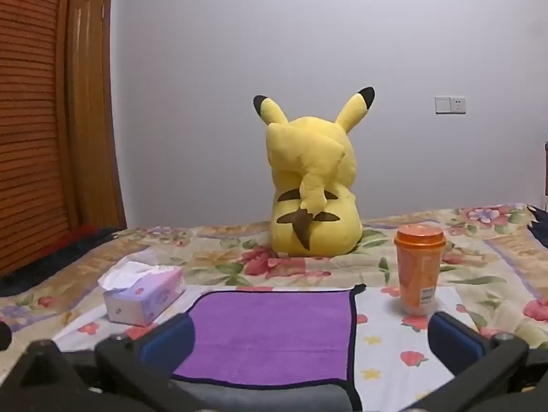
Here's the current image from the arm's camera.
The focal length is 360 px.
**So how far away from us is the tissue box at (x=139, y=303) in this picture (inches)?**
21.2 in

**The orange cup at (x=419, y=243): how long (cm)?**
14.8 cm

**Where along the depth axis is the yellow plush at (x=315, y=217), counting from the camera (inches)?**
34.2 in

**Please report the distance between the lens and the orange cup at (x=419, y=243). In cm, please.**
51.6 cm

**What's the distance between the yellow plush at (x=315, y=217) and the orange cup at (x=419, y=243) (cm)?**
39.0 cm

